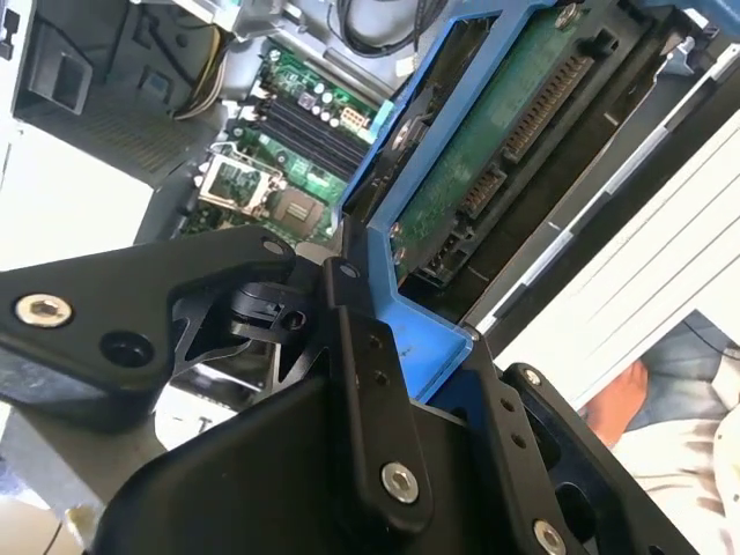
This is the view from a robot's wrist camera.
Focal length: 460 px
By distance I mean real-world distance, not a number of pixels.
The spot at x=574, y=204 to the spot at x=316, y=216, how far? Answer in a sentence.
The distance of the spot at x=574, y=204 from the spot at x=316, y=216 is about 0.236 meters.
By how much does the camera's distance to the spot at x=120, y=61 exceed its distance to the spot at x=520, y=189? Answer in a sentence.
The spot at x=120, y=61 sits deeper in the scene than the spot at x=520, y=189, by 0.263 meters.
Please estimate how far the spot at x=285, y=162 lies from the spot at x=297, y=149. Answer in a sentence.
A string stretched from the spot at x=285, y=162 to the spot at x=297, y=149 would measure 0.020 meters.
